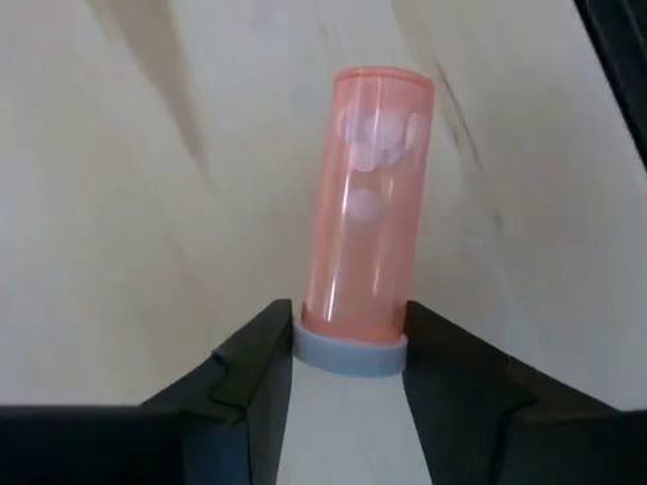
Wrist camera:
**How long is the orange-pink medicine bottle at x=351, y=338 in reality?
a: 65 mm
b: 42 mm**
a: 65 mm

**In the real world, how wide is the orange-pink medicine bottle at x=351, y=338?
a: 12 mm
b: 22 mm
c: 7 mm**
b: 22 mm

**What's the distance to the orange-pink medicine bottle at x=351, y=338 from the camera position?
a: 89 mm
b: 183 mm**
a: 89 mm

